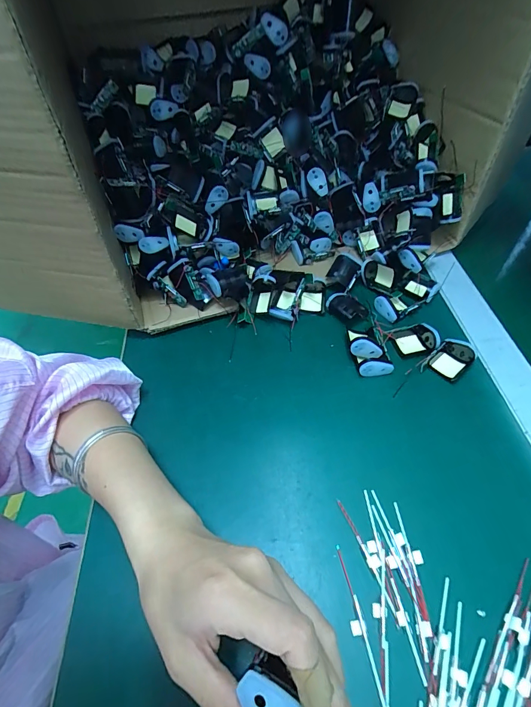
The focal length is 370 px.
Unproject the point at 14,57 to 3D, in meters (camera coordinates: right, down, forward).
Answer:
(-0.158, -0.187, 0.231)

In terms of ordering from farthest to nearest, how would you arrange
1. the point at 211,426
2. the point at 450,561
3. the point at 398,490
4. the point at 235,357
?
the point at 235,357
the point at 211,426
the point at 398,490
the point at 450,561

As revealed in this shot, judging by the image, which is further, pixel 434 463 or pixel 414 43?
pixel 414 43

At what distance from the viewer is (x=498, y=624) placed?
254 millimetres

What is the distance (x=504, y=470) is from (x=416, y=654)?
0.166 m

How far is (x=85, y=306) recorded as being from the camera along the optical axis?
400 millimetres

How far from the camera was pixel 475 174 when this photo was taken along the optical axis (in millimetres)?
441

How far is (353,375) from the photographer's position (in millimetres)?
398

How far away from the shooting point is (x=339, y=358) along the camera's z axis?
0.412 meters

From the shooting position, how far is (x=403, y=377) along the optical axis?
1.268ft

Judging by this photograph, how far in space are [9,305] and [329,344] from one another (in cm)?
37.1

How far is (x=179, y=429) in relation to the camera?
357 millimetres

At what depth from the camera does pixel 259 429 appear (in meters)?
0.359

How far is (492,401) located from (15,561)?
0.495 m

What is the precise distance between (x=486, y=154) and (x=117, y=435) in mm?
497

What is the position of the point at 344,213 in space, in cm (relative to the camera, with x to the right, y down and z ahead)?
(10.8, -19.2, 50.0)

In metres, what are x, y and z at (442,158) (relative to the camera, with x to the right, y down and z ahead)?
(0.233, -0.258, 0.483)

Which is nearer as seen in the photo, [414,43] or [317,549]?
[317,549]

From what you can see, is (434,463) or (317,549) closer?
(317,549)

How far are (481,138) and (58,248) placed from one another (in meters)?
0.474

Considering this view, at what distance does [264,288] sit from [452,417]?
0.247 metres

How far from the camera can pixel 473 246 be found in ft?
2.981

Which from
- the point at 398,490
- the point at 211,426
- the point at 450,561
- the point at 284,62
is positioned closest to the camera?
the point at 450,561
